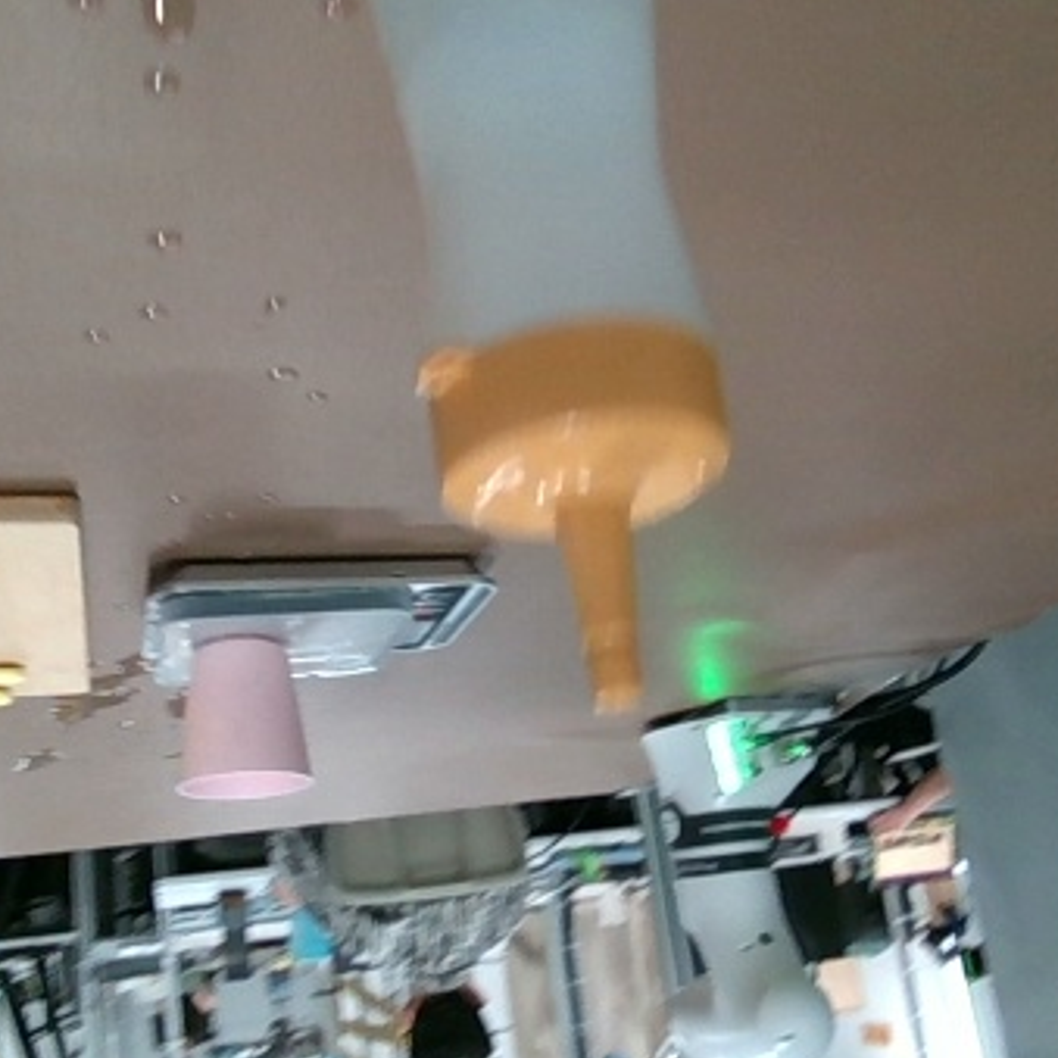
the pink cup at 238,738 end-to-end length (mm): 92
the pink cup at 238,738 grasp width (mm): 63
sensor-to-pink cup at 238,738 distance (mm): 675
